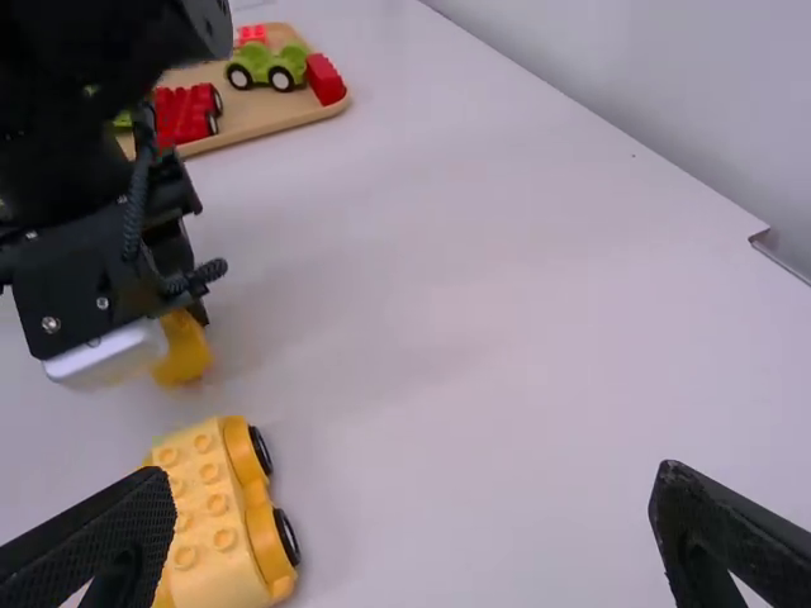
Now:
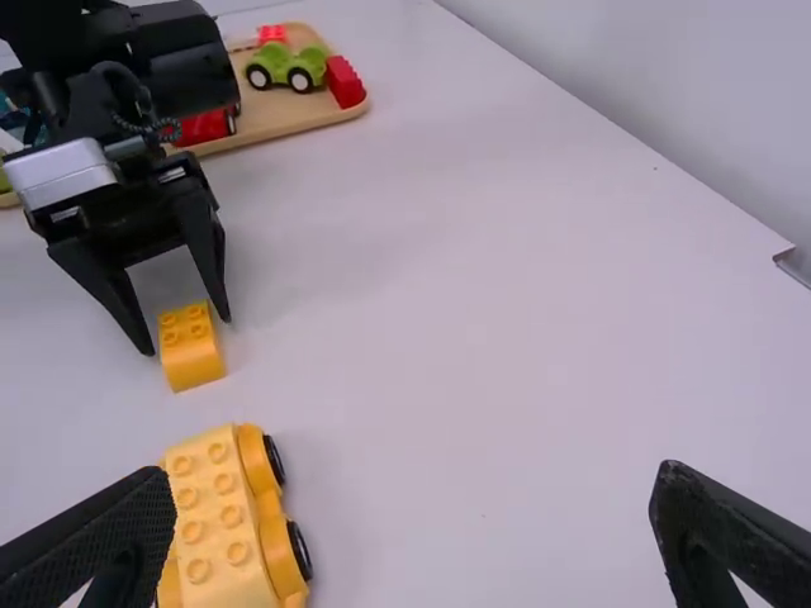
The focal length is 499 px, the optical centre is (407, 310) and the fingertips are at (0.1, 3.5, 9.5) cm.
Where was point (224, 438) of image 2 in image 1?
[210, 430]
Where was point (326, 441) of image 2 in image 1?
[312, 431]
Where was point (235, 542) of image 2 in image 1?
[222, 529]
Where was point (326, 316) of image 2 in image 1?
[310, 312]
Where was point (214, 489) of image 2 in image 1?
[200, 479]
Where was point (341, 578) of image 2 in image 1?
[328, 563]
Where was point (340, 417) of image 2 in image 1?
[325, 408]
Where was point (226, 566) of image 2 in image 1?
[213, 553]
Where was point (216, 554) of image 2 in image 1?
[202, 541]
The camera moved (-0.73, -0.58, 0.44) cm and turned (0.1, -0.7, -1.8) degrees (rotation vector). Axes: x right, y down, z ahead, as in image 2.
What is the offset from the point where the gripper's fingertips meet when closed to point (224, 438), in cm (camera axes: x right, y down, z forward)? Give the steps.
Match in image 1: (210, 430)
Lens distortion: small
Without the rotation = (210, 430) rotated by (-0.1, 0.7, 1.8) degrees = (213, 424)
Parallax in y = 424 - 438 = -14 px
Pixels from centre = 424 - 310 = 114 px
Depth = (focal length · move down - pixels from centre · move ahead) / parallax = (499 · (-0.58) - 114 · 0.44) / (-14) = (-289.42 - 50.16) / (-14) = -339.58 / (-14) = 24.3 cm
Right of the camera = (x - centre x) · depth / focal length = (224 - 407) · 24.3 / 499 = -8.9 cm
Down from the camera = (y - centre y) · depth / focal length = (438 - 310) · 24.3 / 499 = 6.2 cm
From the fingertips = (right, down, depth) - fingertips = (-8.9, 6.2, 24.3) - (0.1, 3.5, 9.5) = (-9.0, 2.7, 14.8) cm
Would closing now pinch that exact spot? no
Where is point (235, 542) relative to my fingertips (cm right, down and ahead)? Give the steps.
Match in image 1: (222, 529)
Lens distortion: small
Without the rotation = (222, 529) rotated by (-0.1, 0.7, 1.8) degrees = (222, 523)
Parallax in y = 523 - 542 = -19 px
Pixels from centre = 523 - 310 = 213 px
Depth = (focal length · move down - pixels from centre · move ahead) / parallax = (499 · (-0.58) - 213 · 0.44) / (-19) = (-289.42 - 93.72) / (-19) = -383.14 / (-19) = 20.2 cm
Right of the camera = (x - centre x) · depth / focal length = (235 - 407) · 20.2 / 499 = -7.0 cm
Down from the camera = (y - centre y) · depth / focal length = (542 - 310) · 20.2 / 499 = 9.4 cm
From the fingertips = (right, down, depth) - fingertips = (-7.0, 9.4, 20.2) - (0.1, 3.5, 9.5) = (-7.1, 5.9, 10.7) cm
Would closing now pinch that exact spot? no
